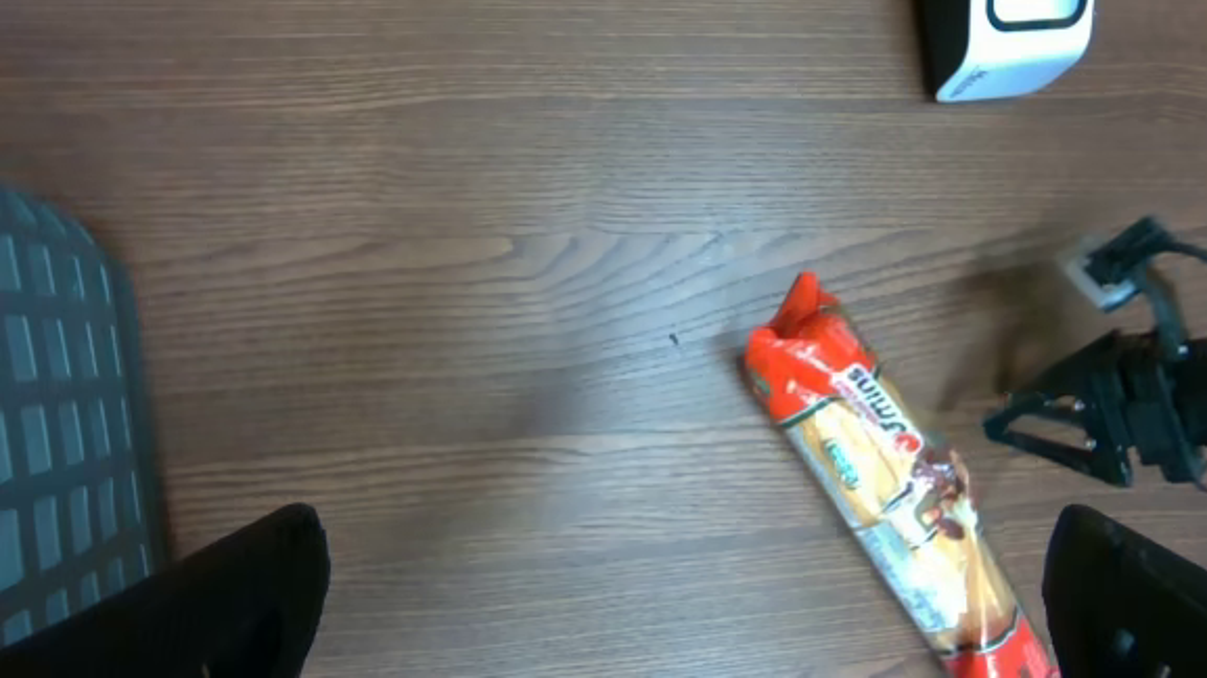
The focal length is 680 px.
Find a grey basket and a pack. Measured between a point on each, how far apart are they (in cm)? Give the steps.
Grey basket: at (61, 427), depth ≈ 27.8 cm
Pack: at (890, 480), depth ≈ 38.8 cm
Offset across the image ≈ 38.0 cm
Depth offset = 38.8 − 27.8 = 11.0 cm
Total distance = √(offset across the image² + depth offset²) = √(38.0² + 11.0²) = 39.6 cm
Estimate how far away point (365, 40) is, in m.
0.415
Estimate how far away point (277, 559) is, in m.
0.080
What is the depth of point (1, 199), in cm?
27.7
